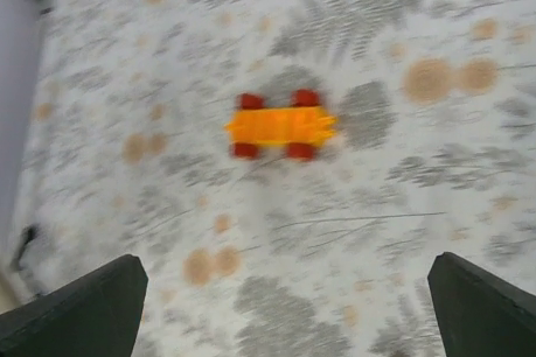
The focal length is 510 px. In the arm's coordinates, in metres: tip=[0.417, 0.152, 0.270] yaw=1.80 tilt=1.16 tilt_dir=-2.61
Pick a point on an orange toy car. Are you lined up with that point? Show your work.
Orange toy car: at (297, 126)
Going straight down, the gripper lands at: (498, 284)
Gap right in the picture: about -0.152 m
Gap up in the picture: about 0.141 m
Picture right, in the arm's axes = (cos(yaw), sin(yaw)) = (cos(1.80), sin(1.80)) = (-0.227, 0.974)
Picture up, in the arm's axes = (-sin(yaw), cos(yaw)) = (-0.974, -0.227)
Move = gap right * picture right + gap up * picture up = -0.152 * (-0.227, 0.974) + 0.141 * (-0.974, -0.227) = (-0.103, -0.180) m
Target = tip + move = (0.417, 0.152) + (-0.103, -0.180) = (0.314, -0.028) m
Length of the move = sqrt((-0.103)^2 + (-0.180)^2) = 0.207 m
Lined up (within 0.02 m)? 0.207 >= 0.02, so no
